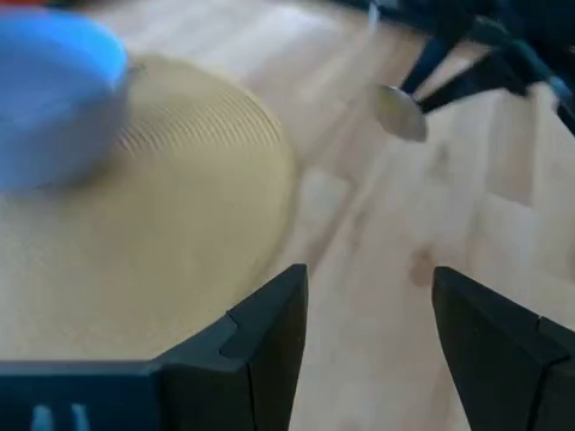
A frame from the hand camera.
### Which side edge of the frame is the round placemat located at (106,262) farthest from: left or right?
right

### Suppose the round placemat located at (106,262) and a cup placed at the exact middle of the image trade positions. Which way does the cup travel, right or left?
left

